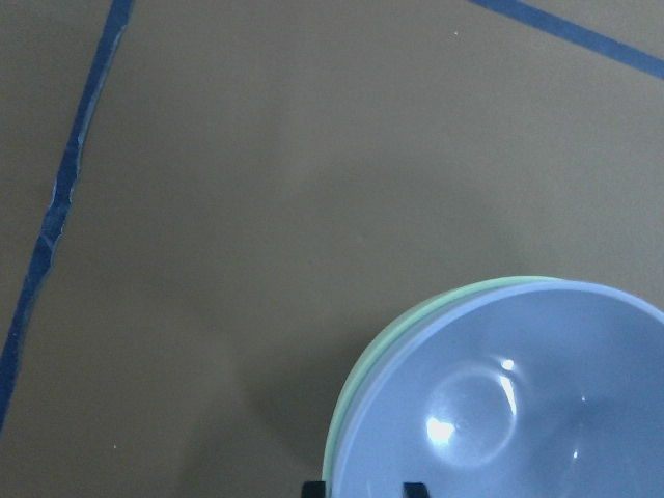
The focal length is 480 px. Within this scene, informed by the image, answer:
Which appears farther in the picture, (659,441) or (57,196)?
(57,196)

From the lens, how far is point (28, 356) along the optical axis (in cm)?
22.0

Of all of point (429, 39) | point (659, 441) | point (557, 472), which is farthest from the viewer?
point (429, 39)

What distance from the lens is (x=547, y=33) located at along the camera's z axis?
24.5cm

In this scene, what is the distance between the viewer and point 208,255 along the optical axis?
22.9 centimetres

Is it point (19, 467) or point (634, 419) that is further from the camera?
point (19, 467)

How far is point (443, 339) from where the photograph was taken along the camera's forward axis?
0.680 feet

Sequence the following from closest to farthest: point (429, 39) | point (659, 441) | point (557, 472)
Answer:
1. point (659, 441)
2. point (557, 472)
3. point (429, 39)

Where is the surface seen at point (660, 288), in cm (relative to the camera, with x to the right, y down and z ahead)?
(17.5, 2.0, 25.6)

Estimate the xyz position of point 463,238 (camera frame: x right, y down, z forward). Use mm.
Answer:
(66, -7, 243)

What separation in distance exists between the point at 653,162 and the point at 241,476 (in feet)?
0.870

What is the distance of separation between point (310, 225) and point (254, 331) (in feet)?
0.189

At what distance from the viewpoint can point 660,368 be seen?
18.9 cm

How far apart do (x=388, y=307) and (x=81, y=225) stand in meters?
0.150

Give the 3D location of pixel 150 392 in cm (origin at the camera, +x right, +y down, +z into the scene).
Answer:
(-8.5, 6.7, 22.6)

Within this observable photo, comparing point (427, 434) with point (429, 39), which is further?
point (429, 39)

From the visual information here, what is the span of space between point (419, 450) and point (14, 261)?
0.201 m

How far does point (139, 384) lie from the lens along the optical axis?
0.742ft

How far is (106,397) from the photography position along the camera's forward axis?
225mm

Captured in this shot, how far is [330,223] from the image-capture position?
23.4 centimetres

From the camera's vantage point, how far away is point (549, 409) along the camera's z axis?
21.6 centimetres

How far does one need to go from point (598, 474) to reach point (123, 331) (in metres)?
0.220

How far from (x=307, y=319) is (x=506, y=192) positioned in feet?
0.391
